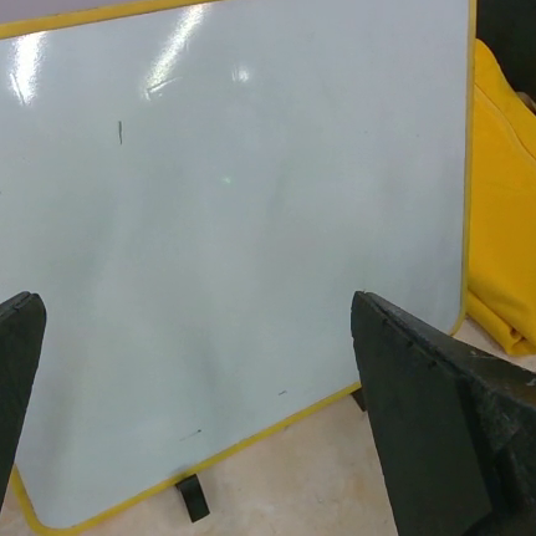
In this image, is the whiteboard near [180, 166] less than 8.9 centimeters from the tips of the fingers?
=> no
